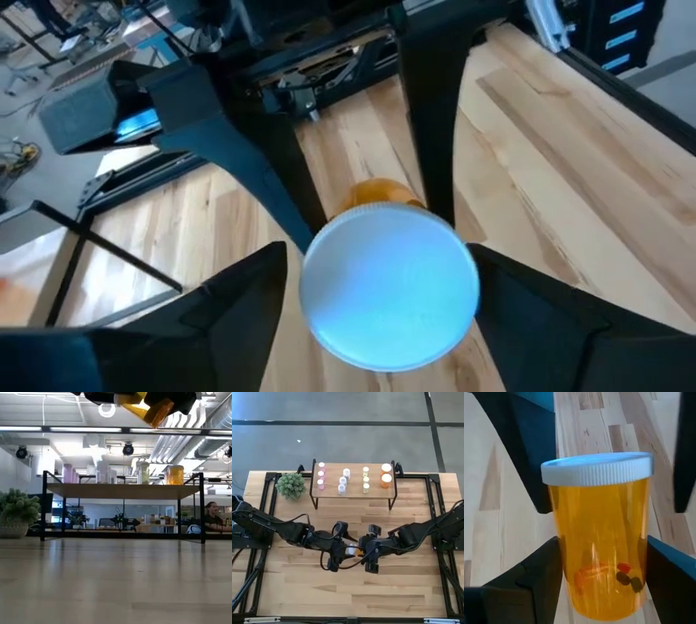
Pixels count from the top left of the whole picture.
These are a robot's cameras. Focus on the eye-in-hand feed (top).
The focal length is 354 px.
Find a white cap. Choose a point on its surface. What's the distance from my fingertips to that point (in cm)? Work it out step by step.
Where the fingertips would meet: pixel (383, 260), depth ≈ 11.0 cm
White cap: pixel (388, 285), depth ≈ 8.7 cm
Ahead = object depth - fingertip depth = 8.7 - 11.0 = -2.3 cm
Right of the fingertips ≈ -0.1 cm
Down from the fingertips ≈ 0.2 cm
Distance = √(ahead² + right² + down²) = √((-2.3)² + (-0.1)² + 0.2²) = 2.3 cm
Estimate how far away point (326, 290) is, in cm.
8.8
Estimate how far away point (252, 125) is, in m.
0.121
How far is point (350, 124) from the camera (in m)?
0.480
